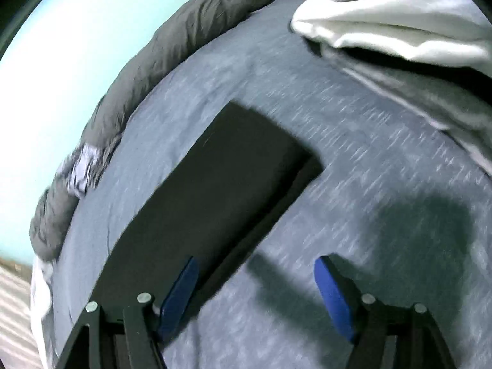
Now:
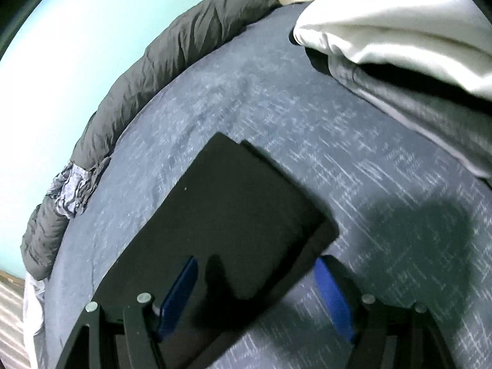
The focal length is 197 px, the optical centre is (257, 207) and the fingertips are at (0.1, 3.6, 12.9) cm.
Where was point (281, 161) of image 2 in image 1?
[281, 122]
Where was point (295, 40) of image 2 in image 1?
[292, 30]
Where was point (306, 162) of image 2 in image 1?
[300, 121]
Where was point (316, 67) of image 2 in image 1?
[311, 52]
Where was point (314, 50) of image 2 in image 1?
[307, 38]
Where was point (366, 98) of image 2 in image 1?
[349, 74]
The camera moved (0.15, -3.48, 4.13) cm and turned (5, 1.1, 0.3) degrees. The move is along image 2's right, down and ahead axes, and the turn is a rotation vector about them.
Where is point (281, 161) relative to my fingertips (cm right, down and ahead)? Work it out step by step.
In image 1: (281, 122)
Lens distortion: too large to triangulate
Depth by eye ≈ 15.6 cm
Right of the camera = (x − centre x) × depth / focal length = (281 − 257) × 15.6 / 197 = 1.9 cm
Down from the camera = (y − centre y) × depth / focal length = (161 − 207) × 15.6 / 197 = -3.6 cm
Offset = (right, down, depth) − fingertips = (1.9, -3.6, 15.6) − (0.1, 3.6, 12.9) = (1.8, -7.2, 2.7) cm
Between the fingers? no
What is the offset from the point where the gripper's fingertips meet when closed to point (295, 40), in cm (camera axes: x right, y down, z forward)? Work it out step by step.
In image 1: (292, 30)
Lens distortion: too large to triangulate
Depth by eye ≈ 15.4 cm
Right of the camera ≈ 4.2 cm
Down from the camera ≈ -18.2 cm
Offset = (right, down, depth) − fingertips = (4.2, -18.2, 15.4) − (0.1, 3.6, 12.9) = (4.1, -21.8, 2.5) cm
Between the fingers? no
